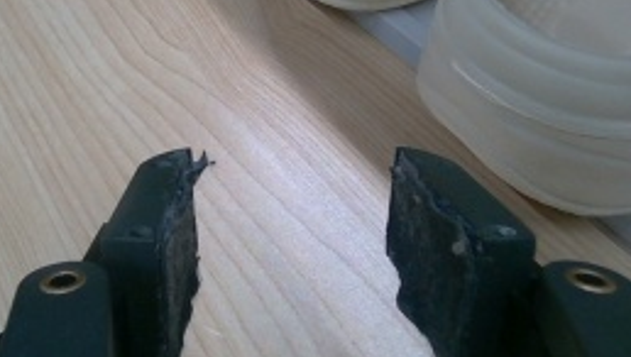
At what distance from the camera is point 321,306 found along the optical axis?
164 millimetres

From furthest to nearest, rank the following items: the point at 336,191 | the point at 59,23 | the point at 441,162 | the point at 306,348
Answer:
1. the point at 59,23
2. the point at 336,191
3. the point at 306,348
4. the point at 441,162

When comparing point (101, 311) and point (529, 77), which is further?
point (529, 77)

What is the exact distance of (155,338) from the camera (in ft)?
0.243

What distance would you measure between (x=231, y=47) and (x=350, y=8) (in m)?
0.053

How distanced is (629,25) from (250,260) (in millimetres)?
130

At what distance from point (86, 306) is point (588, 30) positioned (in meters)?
0.154

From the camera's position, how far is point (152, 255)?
71 mm

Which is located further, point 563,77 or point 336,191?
point 336,191

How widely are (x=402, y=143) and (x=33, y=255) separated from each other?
0.445 feet

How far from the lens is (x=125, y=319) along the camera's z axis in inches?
2.86

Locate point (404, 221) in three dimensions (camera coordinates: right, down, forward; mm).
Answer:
(16, 8, 100)

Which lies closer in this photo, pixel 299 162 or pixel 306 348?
pixel 306 348

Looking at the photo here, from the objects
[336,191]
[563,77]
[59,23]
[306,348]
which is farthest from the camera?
[59,23]

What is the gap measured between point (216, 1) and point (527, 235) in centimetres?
19.7

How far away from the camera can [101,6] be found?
23.8 centimetres

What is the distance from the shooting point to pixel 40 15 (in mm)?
237

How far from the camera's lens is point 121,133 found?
7.89 inches

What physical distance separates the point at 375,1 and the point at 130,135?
0.347 feet

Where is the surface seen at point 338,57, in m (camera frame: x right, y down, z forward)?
(0.009, -0.049, 0.216)

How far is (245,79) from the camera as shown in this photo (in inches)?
8.33

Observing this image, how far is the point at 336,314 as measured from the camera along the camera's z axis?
16.3cm

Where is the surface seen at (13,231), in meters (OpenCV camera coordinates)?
(-0.109, 0.019, 0.180)
